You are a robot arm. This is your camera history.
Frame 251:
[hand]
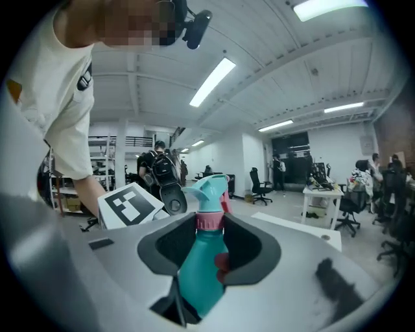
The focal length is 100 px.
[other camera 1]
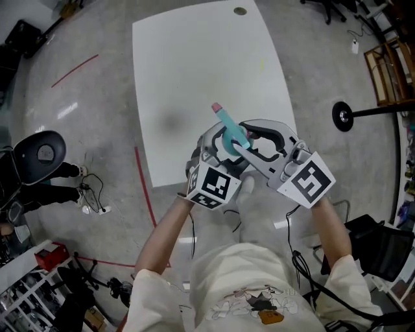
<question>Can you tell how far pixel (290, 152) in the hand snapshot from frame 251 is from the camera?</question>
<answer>13.4 ft, roughly.</answer>
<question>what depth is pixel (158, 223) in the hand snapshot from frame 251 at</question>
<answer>It's roughly 0.2 ft from the lens.</answer>
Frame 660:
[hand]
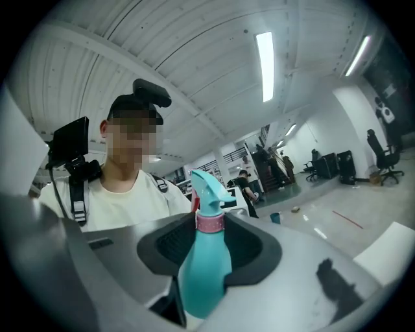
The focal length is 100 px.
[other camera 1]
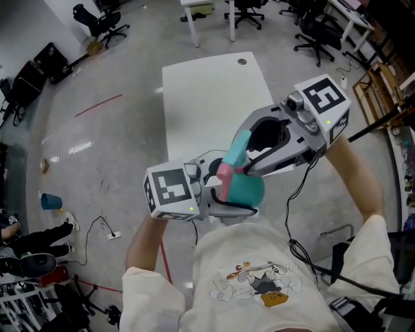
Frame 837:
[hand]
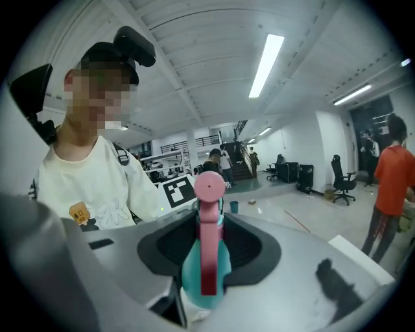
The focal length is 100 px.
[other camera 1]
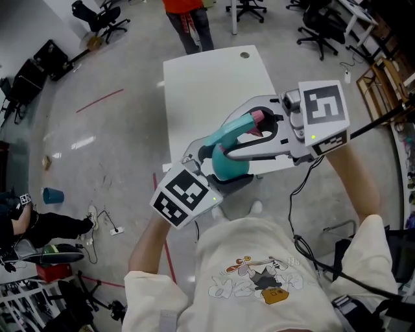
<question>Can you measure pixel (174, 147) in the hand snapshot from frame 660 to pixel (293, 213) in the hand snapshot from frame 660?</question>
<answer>Just about 13.4 ft.</answer>
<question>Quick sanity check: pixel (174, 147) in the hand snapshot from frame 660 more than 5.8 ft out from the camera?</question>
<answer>Yep</answer>
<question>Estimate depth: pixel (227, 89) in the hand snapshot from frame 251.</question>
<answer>Around 6.4 ft.</answer>
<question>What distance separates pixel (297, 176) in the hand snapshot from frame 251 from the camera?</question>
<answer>The camera is 12.5 ft from pixel (297, 176) in the hand snapshot from frame 251.</answer>
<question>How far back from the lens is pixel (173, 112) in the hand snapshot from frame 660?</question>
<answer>Close to 5.8 ft.</answer>
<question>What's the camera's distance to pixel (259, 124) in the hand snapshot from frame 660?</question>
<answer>It's roughly 10.0 ft from the lens.</answer>
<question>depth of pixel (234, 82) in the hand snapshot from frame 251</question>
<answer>Pixel (234, 82) in the hand snapshot from frame 251 sits about 5.8 ft away.</answer>
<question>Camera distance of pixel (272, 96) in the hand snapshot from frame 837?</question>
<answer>It's roughly 6.8 ft from the lens.</answer>
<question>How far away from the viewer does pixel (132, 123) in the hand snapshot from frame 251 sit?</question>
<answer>Close to 8.5 ft.</answer>
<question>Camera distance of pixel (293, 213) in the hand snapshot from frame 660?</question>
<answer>About 6.8 ft from the camera.</answer>
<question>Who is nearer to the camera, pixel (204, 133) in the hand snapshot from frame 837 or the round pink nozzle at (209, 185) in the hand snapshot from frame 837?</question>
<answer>the round pink nozzle at (209, 185) in the hand snapshot from frame 837</answer>
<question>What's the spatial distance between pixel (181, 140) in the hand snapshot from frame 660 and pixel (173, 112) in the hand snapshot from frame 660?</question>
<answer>3.7 ft</answer>
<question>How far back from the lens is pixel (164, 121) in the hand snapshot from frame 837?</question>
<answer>Somewhere near 9.4 ft.</answer>
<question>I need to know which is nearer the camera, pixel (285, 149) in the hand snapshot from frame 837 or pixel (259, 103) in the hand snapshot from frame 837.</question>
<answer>Pixel (259, 103) in the hand snapshot from frame 837.</answer>
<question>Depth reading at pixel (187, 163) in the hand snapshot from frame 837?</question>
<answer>Roughly 11.4 ft from the viewpoint.</answer>
